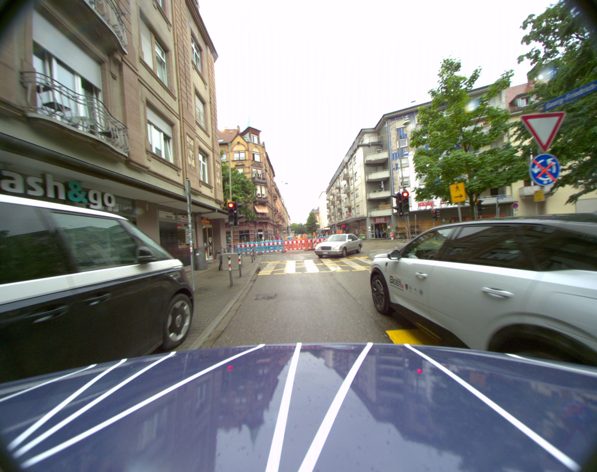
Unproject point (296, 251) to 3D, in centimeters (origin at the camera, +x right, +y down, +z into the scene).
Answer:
(-28, 123, 2028)

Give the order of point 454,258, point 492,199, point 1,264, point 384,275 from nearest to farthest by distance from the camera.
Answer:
point 1,264
point 454,258
point 384,275
point 492,199

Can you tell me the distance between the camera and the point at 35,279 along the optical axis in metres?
1.43

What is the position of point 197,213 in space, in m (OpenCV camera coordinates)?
(-5.22, -1.28, 10.73)

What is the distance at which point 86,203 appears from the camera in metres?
5.06

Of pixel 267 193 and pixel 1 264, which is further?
pixel 267 193

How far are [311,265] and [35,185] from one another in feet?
31.3

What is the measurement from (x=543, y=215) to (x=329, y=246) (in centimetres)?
2792

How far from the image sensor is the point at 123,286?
2.16 metres

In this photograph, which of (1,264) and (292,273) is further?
(292,273)

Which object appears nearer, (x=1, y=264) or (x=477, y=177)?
(x=1, y=264)

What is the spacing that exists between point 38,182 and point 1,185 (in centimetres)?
61

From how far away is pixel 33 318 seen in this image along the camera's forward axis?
139cm

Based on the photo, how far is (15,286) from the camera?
137 cm

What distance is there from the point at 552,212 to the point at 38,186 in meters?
38.4

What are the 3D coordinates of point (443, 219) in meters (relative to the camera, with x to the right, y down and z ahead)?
(18.82, -2.44, 27.33)

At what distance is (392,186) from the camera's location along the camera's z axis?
29.8 metres

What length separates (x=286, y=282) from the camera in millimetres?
7382

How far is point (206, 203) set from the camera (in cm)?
1315

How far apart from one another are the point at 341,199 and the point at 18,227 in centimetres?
4782

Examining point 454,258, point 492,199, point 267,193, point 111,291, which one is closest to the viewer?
point 111,291

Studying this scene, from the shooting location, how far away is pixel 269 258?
52.0 ft

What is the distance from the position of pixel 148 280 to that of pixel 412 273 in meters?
3.37
